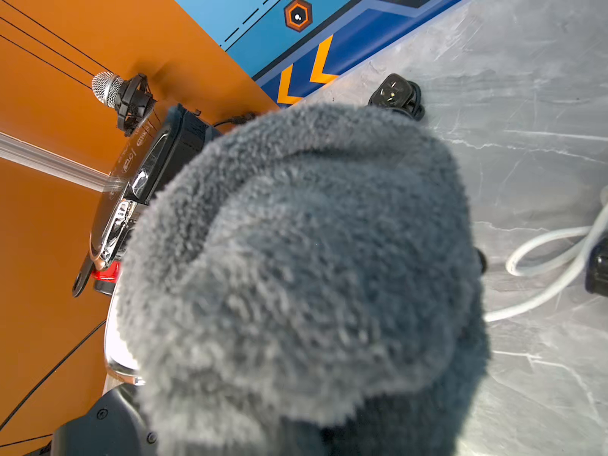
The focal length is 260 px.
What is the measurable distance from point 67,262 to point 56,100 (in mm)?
401

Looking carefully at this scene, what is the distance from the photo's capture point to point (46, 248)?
0.644m

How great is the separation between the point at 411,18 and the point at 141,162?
0.435 metres

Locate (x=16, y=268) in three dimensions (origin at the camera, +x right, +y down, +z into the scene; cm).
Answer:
(-71.0, 9.5, 59.3)

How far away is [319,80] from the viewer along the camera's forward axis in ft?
1.623

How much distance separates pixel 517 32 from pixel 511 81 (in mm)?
60

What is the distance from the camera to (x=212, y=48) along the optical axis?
43.5cm

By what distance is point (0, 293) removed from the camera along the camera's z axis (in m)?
0.564

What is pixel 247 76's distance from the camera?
48.5 cm

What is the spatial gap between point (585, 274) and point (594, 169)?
0.088 m

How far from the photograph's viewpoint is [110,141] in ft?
2.066

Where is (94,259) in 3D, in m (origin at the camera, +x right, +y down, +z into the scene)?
(-0.237, 0.033, 0.276)

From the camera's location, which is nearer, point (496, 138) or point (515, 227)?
point (515, 227)

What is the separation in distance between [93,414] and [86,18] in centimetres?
51.9

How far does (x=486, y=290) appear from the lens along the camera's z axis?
260mm

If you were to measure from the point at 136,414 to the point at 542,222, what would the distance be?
370mm

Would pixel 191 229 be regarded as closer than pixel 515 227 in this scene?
Yes

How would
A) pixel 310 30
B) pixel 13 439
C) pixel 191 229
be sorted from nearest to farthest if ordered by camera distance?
pixel 191 229 → pixel 310 30 → pixel 13 439

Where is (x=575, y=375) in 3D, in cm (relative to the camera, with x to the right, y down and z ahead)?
(21.3, 10.8, 21.5)

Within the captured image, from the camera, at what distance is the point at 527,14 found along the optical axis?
1.003 feet

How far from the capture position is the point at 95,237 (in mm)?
278

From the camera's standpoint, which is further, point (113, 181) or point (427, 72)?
point (427, 72)

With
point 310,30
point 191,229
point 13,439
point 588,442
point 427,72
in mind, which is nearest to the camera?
point 191,229
